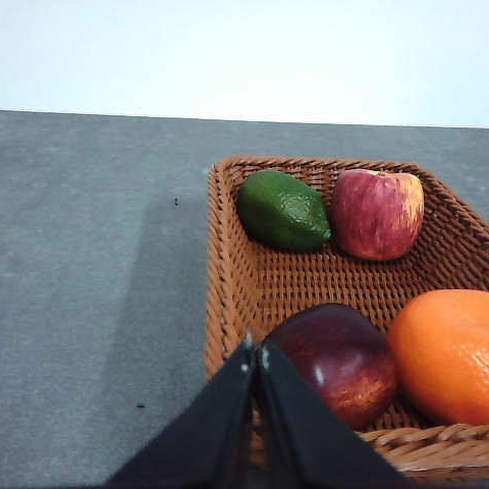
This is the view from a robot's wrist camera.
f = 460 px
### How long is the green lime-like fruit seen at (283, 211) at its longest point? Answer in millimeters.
79 millimeters.

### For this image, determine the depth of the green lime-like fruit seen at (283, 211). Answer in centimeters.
Close to 35.1 centimeters.

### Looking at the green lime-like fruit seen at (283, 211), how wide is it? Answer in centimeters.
I'd estimate 5.6 centimeters.

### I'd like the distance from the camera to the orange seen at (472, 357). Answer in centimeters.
It's 21.1 centimeters away.

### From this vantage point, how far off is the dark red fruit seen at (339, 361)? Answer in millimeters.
Estimated at 202 millimeters.

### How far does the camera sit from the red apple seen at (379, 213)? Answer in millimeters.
It's 337 millimeters away.

